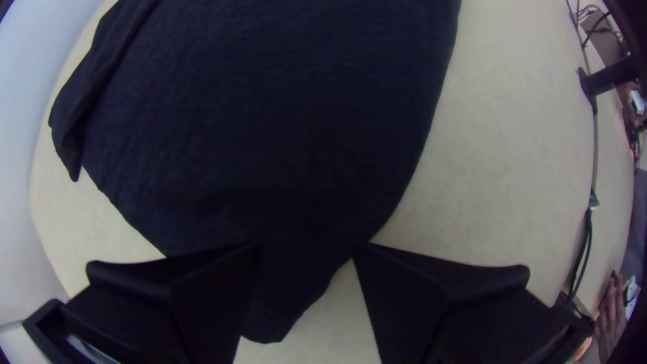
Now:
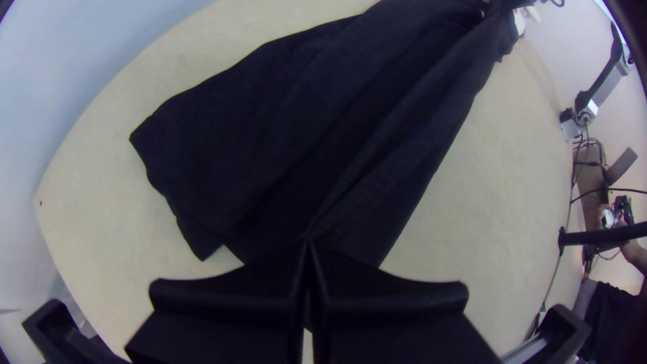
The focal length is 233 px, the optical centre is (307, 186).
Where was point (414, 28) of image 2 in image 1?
out of view
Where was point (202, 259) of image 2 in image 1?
[74, 180]
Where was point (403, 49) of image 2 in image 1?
out of view
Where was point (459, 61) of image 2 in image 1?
out of view
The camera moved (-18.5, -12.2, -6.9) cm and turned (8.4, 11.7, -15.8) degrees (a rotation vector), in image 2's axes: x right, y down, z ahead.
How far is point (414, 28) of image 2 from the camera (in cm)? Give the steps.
Match in image 1: out of view, so can't triangulate
Depth ≈ 24.1 cm
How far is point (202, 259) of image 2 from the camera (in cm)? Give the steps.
Match in image 1: (74, 180)
Lens distortion: too large to triangulate
Depth ≈ 17.7 cm
